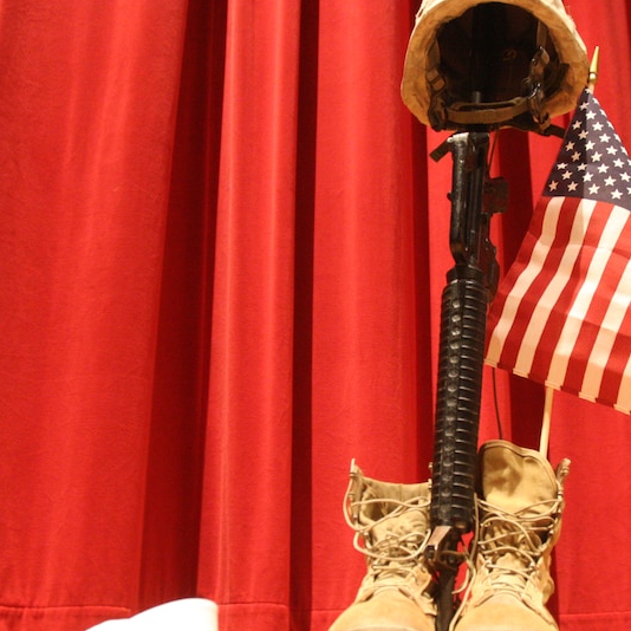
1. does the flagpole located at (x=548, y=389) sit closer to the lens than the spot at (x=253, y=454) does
Yes
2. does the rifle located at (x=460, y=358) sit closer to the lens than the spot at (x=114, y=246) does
Yes
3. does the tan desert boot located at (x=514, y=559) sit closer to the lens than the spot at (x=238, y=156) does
Yes
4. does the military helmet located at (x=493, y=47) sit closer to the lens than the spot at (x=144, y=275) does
Yes
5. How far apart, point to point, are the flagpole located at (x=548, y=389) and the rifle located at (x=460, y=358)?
Roughly 0.307 metres in a straight line.
